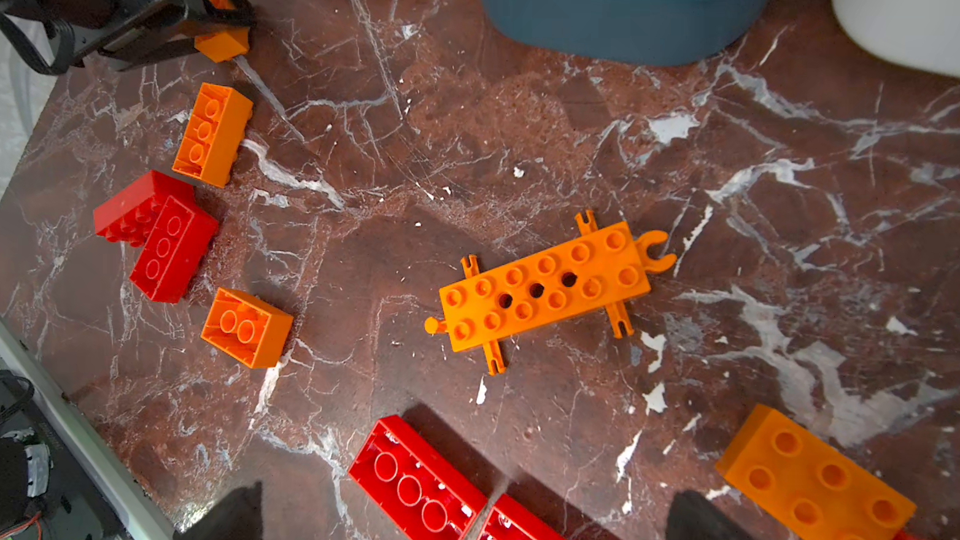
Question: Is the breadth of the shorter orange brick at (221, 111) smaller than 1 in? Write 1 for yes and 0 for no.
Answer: 0

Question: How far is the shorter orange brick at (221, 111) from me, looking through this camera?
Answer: 11.6 in

